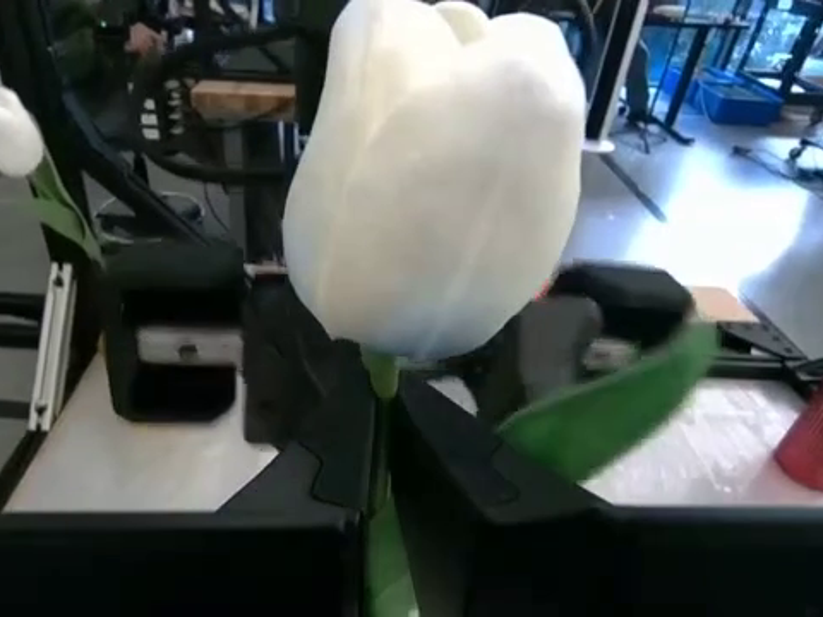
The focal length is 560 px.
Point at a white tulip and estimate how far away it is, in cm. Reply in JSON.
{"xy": [432, 197], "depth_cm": 8.0}
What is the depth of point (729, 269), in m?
2.486
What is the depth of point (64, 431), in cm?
49.4
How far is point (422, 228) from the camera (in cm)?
8.2
